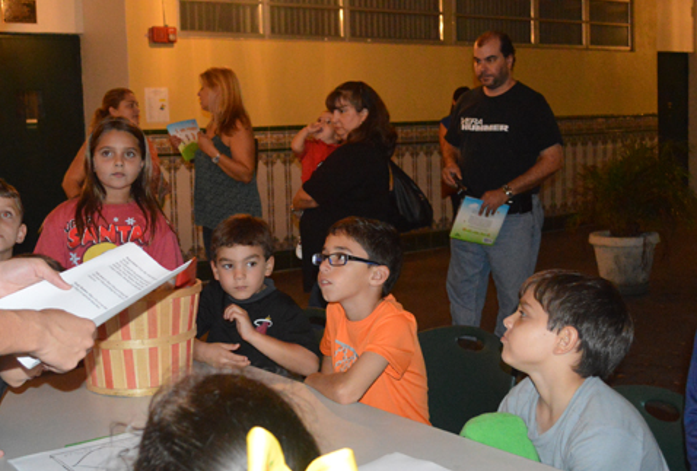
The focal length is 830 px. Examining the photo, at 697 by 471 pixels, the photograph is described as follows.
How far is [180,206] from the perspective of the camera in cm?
709

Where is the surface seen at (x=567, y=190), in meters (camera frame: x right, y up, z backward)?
(2.67, 0.56, -10.28)

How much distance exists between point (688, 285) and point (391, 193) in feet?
13.5

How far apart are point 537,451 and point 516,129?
2.46m

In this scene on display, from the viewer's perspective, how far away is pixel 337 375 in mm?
2147

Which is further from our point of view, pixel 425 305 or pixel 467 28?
pixel 467 28

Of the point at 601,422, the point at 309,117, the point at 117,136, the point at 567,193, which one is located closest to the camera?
the point at 601,422

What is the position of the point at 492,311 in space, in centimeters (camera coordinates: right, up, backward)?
(106, -56, -621)

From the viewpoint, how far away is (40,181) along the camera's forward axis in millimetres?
6829

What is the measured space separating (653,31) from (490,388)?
1019 centimetres

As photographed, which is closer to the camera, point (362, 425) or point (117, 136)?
point (362, 425)

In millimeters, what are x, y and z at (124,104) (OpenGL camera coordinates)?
(-1431, 839, -5228)

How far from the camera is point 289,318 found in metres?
2.63

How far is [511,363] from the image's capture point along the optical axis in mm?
2037

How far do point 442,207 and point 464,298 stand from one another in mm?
4959

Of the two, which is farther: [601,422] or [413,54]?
[413,54]

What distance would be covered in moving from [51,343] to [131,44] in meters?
5.78

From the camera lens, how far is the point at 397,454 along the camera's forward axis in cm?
160

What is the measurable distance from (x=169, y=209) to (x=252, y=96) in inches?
50.7

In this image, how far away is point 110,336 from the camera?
1.95 meters

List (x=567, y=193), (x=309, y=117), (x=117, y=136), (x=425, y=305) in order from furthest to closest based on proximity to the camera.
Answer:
(x=567, y=193) → (x=309, y=117) → (x=425, y=305) → (x=117, y=136)

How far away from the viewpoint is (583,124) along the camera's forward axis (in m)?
10.4

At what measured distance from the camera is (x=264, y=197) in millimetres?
7637
